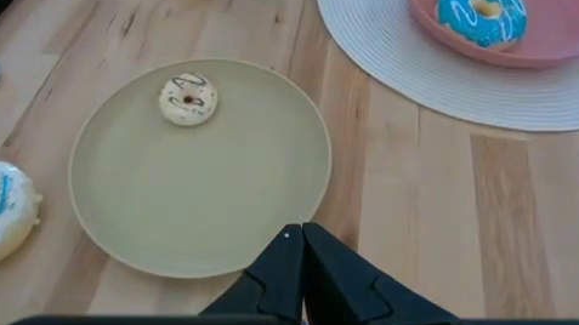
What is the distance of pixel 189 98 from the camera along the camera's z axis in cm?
32.9

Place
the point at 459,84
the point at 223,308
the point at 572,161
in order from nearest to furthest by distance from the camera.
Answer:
the point at 223,308, the point at 572,161, the point at 459,84

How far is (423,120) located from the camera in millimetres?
353

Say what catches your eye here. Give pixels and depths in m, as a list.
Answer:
- tiny cream donut (188,98): 0.329 m
- tan round plate (157,183): 0.300 m

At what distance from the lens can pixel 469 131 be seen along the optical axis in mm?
348

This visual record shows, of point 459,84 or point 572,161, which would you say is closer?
point 572,161

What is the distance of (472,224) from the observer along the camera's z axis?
0.982 ft

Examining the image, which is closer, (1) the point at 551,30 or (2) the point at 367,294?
(2) the point at 367,294

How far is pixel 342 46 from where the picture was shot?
39.8 centimetres

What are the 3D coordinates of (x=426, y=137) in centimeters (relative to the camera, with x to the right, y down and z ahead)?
(11.7, -2.1, 34.3)

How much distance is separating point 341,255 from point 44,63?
403 millimetres

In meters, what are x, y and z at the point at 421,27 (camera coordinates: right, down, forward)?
(0.136, -0.140, 0.418)

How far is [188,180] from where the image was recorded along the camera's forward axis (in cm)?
30.4

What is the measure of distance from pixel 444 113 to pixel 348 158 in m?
0.10

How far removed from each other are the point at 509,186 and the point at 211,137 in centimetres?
24.2

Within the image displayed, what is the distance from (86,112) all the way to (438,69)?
0.33 meters

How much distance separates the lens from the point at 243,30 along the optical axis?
411 mm

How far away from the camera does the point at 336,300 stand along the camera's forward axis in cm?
7.0
